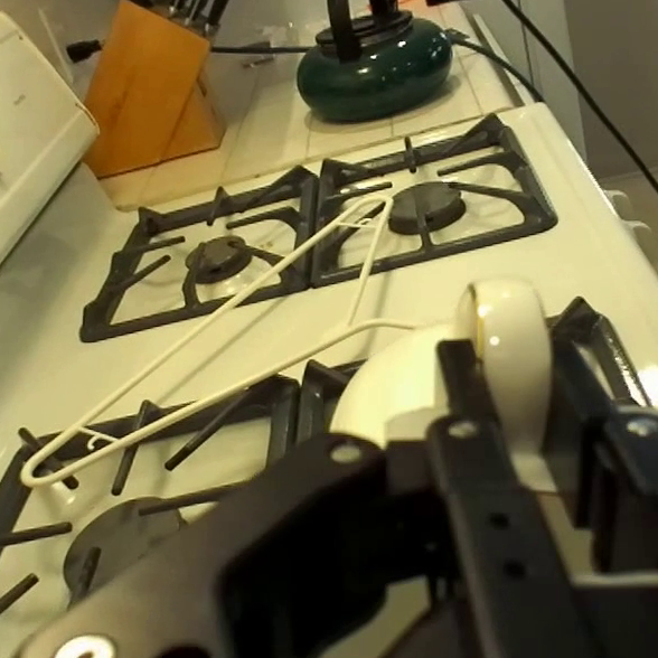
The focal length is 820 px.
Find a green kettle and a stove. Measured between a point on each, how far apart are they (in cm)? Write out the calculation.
Green kettle: pixel (376, 71), depth ≈ 118.4 cm
Stove: pixel (583, 254), depth ≈ 70.7 cm
Offset across the image ≈ 33.6 cm
Depth offset = 118.4 - 70.7 = 47.7 cm
Distance = √(offset across the image² + depth offset²) = √(33.6² + 47.7²) = 58.3 cm
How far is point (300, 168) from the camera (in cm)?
107.5
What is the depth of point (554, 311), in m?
0.646
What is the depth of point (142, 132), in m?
1.266
